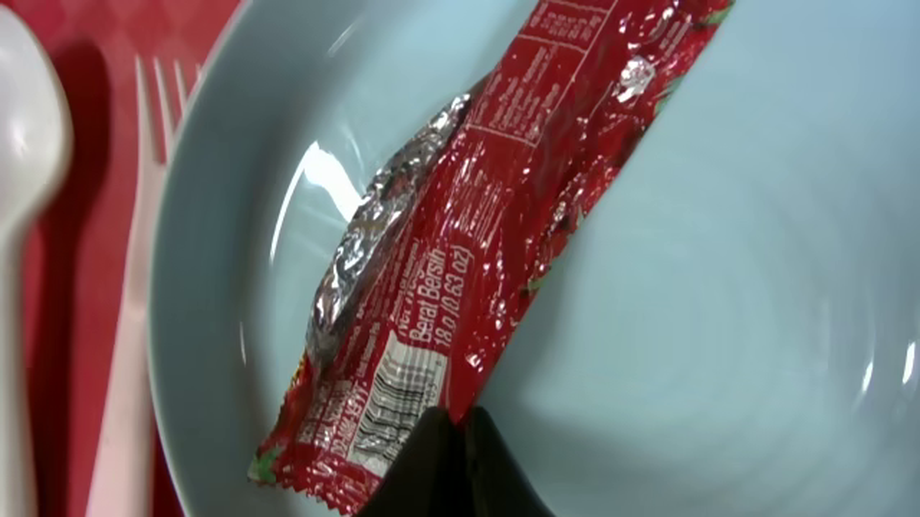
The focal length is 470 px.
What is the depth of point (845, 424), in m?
0.085
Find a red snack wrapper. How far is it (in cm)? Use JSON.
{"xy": [601, 55], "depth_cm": 8.8}
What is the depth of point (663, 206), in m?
0.091
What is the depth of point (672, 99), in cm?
9.0
